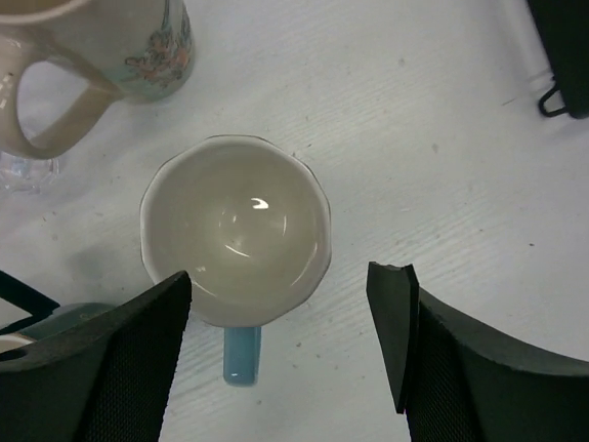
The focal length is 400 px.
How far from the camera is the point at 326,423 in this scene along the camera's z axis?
285mm

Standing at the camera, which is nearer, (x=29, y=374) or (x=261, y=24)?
(x=29, y=374)

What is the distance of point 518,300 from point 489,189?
8.6cm

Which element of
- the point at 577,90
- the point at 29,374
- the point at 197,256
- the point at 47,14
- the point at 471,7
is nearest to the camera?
the point at 29,374

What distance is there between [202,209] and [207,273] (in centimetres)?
3.0

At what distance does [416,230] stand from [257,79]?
0.15 meters

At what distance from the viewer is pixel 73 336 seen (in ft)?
0.29

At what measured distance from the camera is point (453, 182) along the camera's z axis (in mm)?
285

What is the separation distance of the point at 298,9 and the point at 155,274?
212mm

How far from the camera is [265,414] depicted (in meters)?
0.28

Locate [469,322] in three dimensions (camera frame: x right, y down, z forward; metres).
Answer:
(0.043, 0.025, 0.096)

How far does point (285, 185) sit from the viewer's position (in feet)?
0.60

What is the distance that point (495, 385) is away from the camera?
7.0 centimetres

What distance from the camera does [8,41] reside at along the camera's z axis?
157 millimetres

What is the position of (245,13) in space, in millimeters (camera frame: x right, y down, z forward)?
(-34, -144, 281)

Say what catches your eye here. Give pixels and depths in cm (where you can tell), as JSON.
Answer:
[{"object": "clear glass", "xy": [13, 167]}, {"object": "beige mug", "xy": [106, 34], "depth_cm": 16.8}, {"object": "light blue cup", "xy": [236, 234], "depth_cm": 19.6}]

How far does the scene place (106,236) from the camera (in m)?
0.28

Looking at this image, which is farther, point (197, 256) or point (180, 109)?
point (180, 109)
